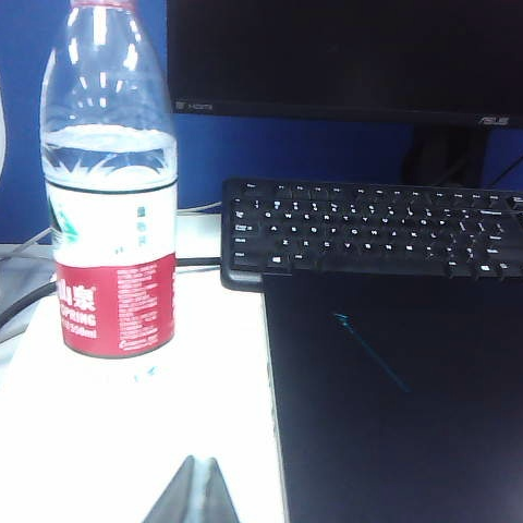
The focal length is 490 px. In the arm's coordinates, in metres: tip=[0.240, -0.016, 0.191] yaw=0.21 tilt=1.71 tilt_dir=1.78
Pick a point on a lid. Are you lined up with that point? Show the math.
Lid: pixel (437, 402)
Going straight down, the gripper lands: below the picture
Error right in the picture ≈ 0.109 m
Error up in the picture ≈ 0.142 m
Picture right, in the arm's axes = (cos(yaw), sin(yaw)) = (cos(0.21), sin(0.21)) = (0.978, 0.208)
Picture up, in the arm's axes = (-sin(yaw), cos(yaw)) = (-0.208, 0.978)
Move = error right · picture right + error up · picture up = 0.109 · (0.978, 0.208) + 0.142 · (-0.208, 0.978) = (0.077, 0.162) m
New position = tip + move = (0.240, -0.016) + (0.077, 0.162) = (0.317, 0.146) m
Distance to move = √(0.077² + 0.162²) = 0.179 m
Lined up (within 0.02 m)? 0.179 ≥ 0.02, so no
